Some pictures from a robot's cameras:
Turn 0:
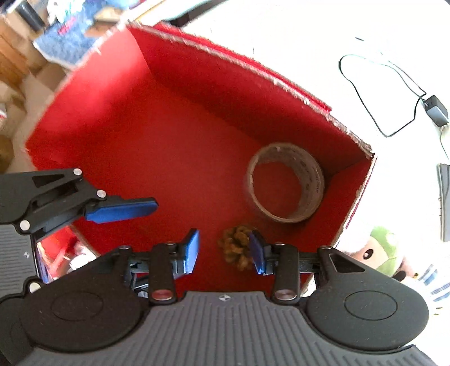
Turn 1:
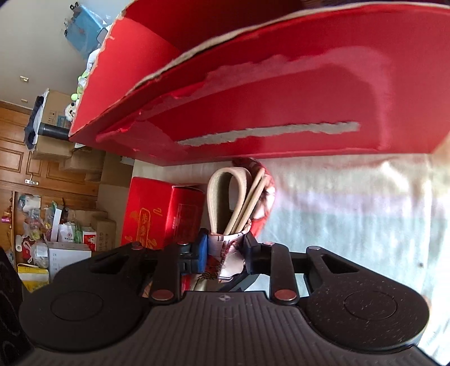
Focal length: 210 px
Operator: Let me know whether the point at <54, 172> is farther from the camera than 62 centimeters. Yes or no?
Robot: Yes.
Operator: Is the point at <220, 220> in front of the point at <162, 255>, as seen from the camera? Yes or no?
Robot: No.
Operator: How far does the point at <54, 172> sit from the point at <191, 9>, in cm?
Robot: Roughly 208.2 centimeters.
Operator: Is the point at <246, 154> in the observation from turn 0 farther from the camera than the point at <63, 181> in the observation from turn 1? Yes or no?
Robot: No.
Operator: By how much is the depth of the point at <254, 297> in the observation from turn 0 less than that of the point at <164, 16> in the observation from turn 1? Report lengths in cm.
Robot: 12.3 centimeters.
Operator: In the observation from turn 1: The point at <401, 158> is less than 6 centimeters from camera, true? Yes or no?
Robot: No.
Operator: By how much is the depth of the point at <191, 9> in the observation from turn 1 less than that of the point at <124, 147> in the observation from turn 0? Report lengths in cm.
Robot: 7.0 centimeters.
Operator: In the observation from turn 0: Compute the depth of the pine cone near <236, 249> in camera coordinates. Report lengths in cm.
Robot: Roughly 20.7 centimeters.
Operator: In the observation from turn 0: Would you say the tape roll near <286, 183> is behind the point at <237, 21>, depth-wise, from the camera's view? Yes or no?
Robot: No.
